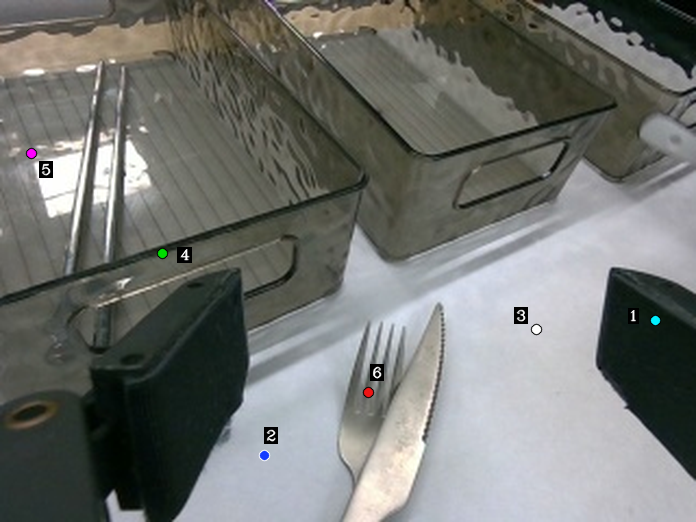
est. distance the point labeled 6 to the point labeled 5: 23.8 centimetres.
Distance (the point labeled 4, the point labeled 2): 9.2 centimetres.
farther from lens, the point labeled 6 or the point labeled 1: The point labeled 6.
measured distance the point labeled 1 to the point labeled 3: 18.1 centimetres.
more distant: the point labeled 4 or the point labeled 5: The point labeled 5.
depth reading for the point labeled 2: 19.4 centimetres.
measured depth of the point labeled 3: 24.8 centimetres.
